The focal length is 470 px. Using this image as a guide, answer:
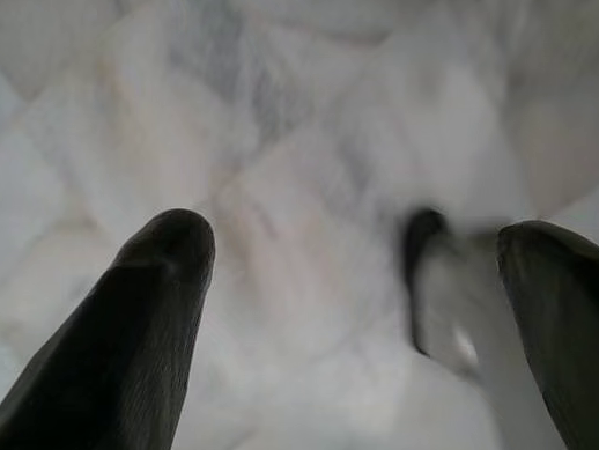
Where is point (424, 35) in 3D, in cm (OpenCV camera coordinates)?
(15.2, -23.0, 55.4)

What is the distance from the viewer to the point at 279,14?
578mm

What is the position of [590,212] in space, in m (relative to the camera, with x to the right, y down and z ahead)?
(0.353, -0.015, 0.550)

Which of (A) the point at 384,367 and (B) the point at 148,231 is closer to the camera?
(B) the point at 148,231

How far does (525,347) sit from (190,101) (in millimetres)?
586

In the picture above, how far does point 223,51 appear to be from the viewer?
0.597 metres

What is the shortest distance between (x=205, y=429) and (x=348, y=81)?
1.719 ft

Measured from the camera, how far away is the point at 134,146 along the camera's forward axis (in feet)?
2.091

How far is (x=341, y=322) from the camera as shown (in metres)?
0.621

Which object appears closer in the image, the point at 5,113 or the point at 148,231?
the point at 148,231

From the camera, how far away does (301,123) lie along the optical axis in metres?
0.595

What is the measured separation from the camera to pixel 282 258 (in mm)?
625

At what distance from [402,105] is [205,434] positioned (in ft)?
1.752

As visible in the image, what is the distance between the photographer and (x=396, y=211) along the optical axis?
1.932 ft

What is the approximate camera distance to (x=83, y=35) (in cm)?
62.2

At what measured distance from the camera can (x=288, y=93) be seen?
23.29 inches

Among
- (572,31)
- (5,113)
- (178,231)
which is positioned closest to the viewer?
(178,231)

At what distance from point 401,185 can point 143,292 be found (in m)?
0.539

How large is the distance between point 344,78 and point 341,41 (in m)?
0.045

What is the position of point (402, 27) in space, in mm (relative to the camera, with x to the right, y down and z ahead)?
(125, -240, 557)

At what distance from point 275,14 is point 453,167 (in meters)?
0.292

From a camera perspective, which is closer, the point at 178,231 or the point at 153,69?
the point at 178,231

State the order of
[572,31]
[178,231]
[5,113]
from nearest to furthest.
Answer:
[178,231]
[572,31]
[5,113]
